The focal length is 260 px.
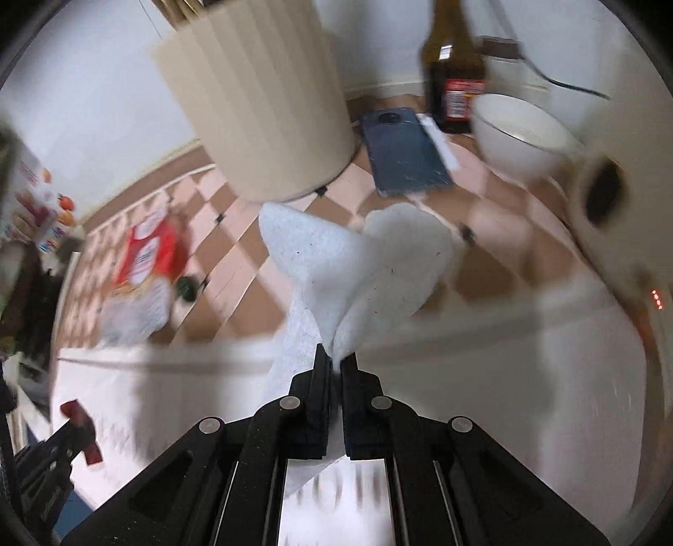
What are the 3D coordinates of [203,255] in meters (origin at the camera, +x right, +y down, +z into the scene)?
(-0.130, -0.029, 0.236)

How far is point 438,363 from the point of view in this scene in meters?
0.157

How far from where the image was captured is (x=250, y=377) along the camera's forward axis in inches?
6.66

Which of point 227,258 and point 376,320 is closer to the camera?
point 376,320

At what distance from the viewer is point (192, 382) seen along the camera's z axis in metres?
0.177

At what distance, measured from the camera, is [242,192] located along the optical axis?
9.46 inches

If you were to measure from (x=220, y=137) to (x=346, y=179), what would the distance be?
4.98 inches

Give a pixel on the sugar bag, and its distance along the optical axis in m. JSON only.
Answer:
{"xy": [143, 269], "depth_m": 0.258}

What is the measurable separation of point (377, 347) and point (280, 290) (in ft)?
0.270

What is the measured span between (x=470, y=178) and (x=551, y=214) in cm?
9.2

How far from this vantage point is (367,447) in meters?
0.064

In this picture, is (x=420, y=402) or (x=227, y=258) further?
(x=227, y=258)

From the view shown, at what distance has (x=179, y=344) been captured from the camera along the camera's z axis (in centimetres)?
19.7

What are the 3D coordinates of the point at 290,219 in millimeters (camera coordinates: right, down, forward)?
(-24, -36, 138)

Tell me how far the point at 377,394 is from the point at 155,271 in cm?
28.1

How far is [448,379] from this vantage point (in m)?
0.150

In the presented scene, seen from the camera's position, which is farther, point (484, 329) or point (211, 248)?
point (211, 248)

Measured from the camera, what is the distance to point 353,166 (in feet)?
0.815
